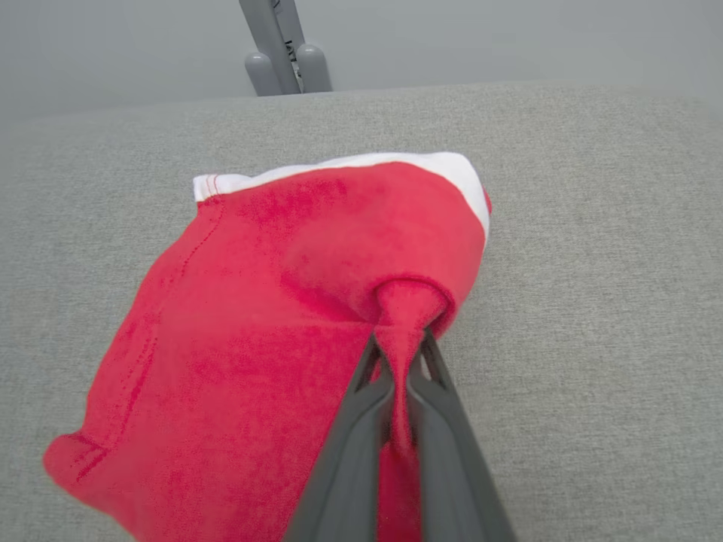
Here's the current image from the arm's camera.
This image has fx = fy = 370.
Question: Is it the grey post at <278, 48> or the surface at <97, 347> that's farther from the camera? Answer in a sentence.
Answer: The grey post at <278, 48> is further away.

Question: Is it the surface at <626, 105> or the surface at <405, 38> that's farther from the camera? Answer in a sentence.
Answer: The surface at <405, 38> is further away.

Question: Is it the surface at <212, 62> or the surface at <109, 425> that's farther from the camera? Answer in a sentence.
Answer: The surface at <212, 62> is further away.

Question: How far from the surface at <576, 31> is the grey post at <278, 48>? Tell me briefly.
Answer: Approximately 0.416 metres.

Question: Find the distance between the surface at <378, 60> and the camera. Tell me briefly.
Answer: Looks like 0.544 metres.

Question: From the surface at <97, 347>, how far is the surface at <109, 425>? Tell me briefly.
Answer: 0.051 metres or so.

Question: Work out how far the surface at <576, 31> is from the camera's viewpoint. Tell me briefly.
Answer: 0.481 metres, roughly.

